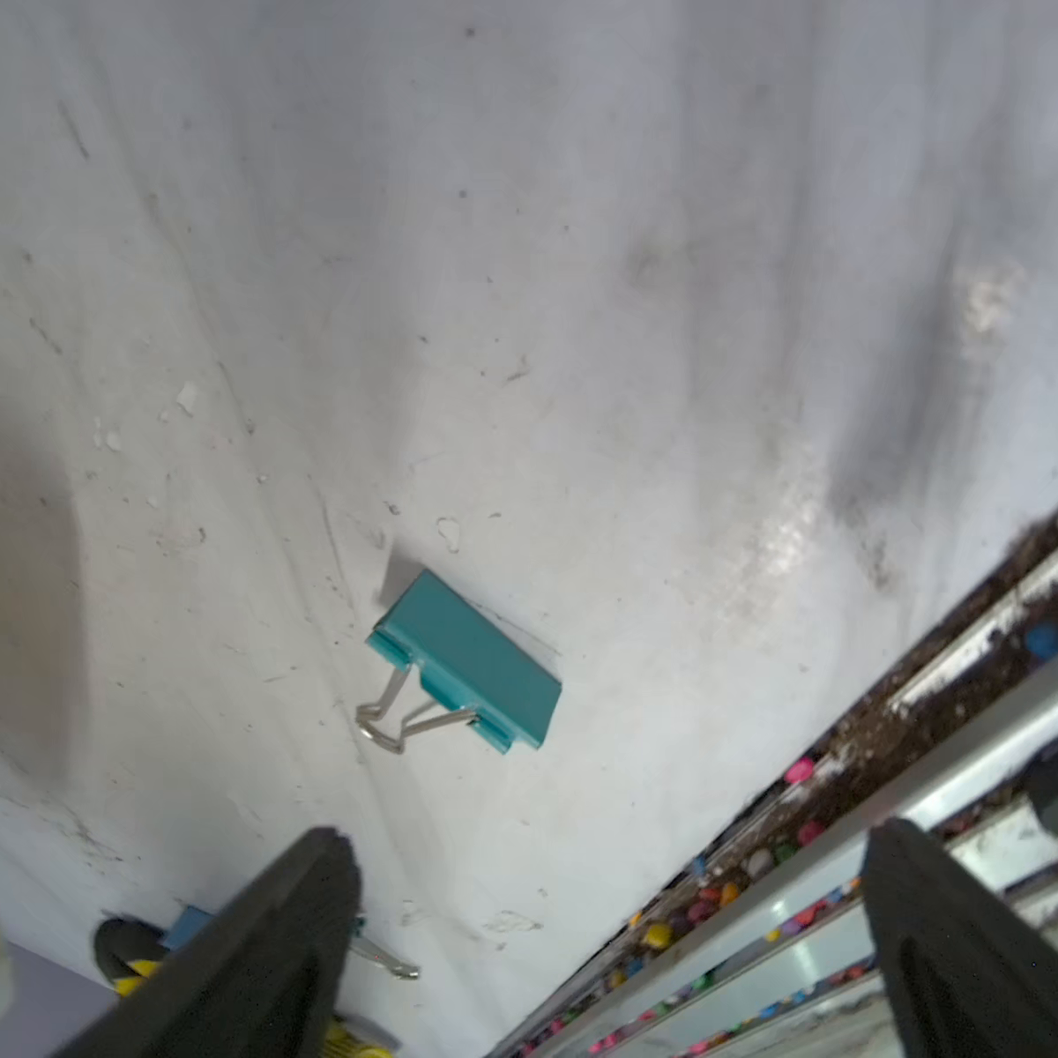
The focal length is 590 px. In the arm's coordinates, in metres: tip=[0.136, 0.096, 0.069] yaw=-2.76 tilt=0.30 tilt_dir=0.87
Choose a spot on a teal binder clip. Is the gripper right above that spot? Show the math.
Teal binder clip: pixel (470, 659)
Going straight down, the gripper lands at: (673, 592)
Error right in the image ≈ -0.050 m
Error up in the image ≈ -0.020 m
Image right, in the arm's axes = (cos(yaw), sin(yaw)) = (cos(-2.76), sin(-2.76)) = (-0.928, -0.372)
Image up, in the arm's axes = (-sin(yaw), cos(yaw)) = (0.372, -0.928)
Move = error right × image right + error up × image up = -0.050 × (-0.928, -0.372) + (-0.020) × (0.372, -0.928) = (0.039, 0.037) m
Target = tip + move = (0.136, 0.096) + (0.039, 0.037) = (0.175, 0.133) m
Length of the move = √(0.039² + 0.037²) = 0.054 m
Lined up (within 0.02 m)? 0.054 ≥ 0.02, so no
